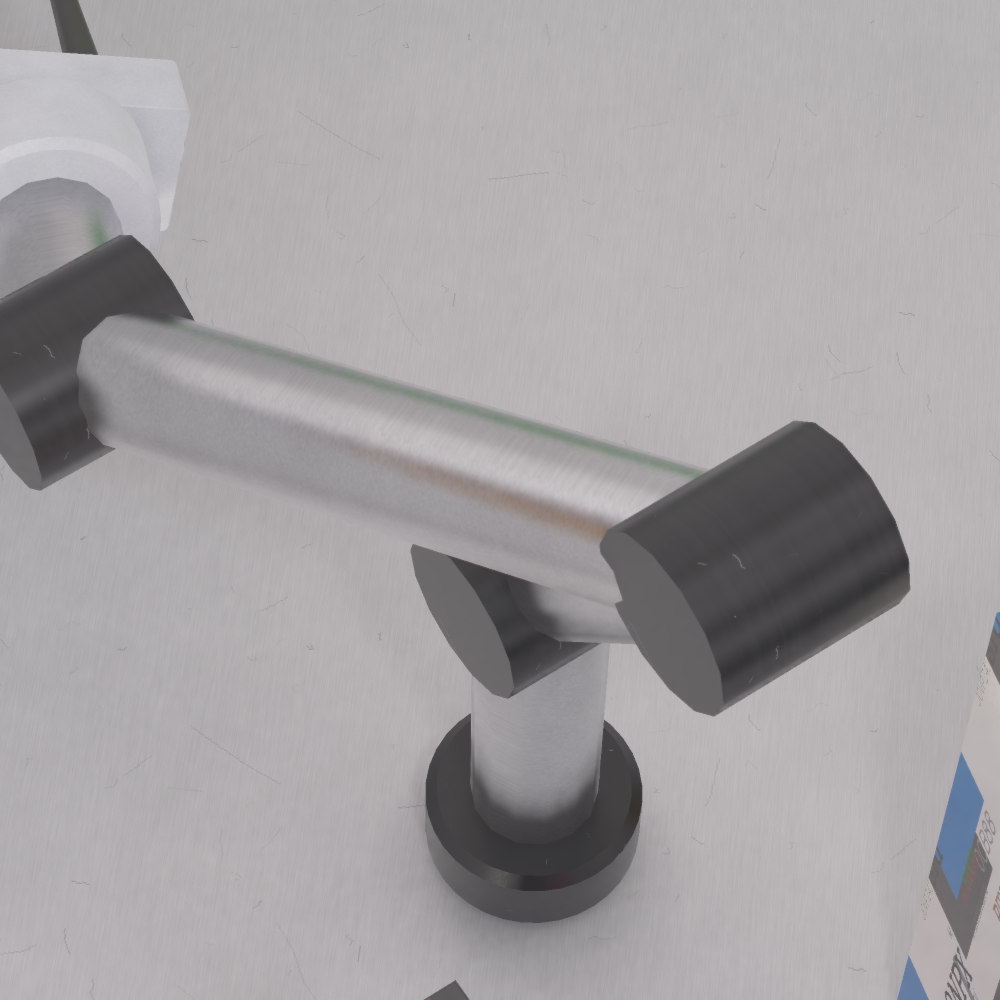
The real-world distance between pixel [544, 890] and pixel [10, 390] is approximately twenty-nine centimetres.
The distance between the camera and pixel [586, 694] comes out to one hundred twenty-eight centimetres.
From the camera's viewpoint, the farther of pixel [923, 838] and pixel [10, 390] is pixel [923, 838].
The photo places pixel [909, 670] at a depth of one hundred forty-four centimetres.
Seen from the camera, pixel [544, 890] lies at a depth of one hundred thirty-six centimetres.
